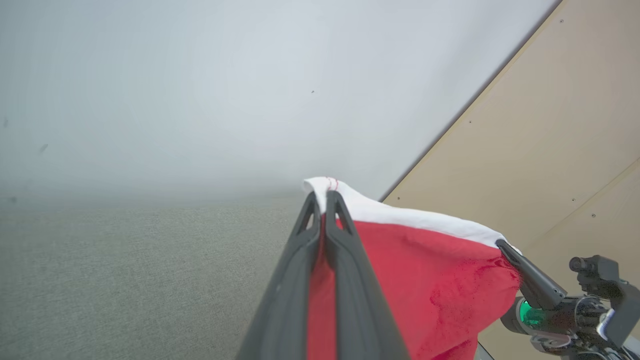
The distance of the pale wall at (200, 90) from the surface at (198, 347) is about 31.9 cm.
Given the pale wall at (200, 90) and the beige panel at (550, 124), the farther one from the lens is the beige panel.
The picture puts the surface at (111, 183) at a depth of 35.1 cm.
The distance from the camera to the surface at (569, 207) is 72.0 cm.
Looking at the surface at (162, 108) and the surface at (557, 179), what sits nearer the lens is the surface at (162, 108).
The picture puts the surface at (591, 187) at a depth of 68.5 cm.
